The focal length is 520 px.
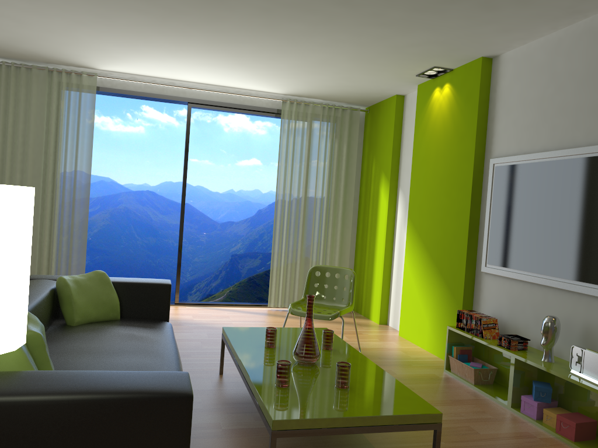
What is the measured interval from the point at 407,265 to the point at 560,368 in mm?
2282

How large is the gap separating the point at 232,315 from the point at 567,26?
13.8ft

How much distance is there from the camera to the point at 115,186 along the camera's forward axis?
11.7m

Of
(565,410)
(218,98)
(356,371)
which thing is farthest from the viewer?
(218,98)

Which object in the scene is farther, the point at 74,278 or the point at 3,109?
the point at 3,109

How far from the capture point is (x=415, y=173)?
5.33m

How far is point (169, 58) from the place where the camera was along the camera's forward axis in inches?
200

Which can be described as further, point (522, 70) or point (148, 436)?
point (522, 70)

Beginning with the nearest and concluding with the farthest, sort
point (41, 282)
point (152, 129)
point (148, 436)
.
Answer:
point (148, 436), point (41, 282), point (152, 129)

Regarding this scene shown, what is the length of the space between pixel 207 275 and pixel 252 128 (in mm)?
3713

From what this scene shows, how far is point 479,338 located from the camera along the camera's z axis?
3.89m

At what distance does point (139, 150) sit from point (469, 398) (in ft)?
32.7

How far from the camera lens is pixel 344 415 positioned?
7.48 ft

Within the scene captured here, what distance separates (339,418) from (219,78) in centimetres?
437

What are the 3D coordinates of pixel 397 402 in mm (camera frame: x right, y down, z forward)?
(475, 860, 2487)

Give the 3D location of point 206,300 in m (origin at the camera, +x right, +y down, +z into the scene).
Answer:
(-2.22, 1.83, 12.44)

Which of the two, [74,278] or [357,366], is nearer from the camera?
[357,366]

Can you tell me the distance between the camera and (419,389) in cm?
376

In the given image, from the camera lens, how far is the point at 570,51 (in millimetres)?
3528

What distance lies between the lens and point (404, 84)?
5.41 meters

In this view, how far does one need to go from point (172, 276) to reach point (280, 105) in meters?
6.97

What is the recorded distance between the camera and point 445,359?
4.26m

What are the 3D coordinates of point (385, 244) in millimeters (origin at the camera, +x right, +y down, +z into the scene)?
(991, 237, 5921)
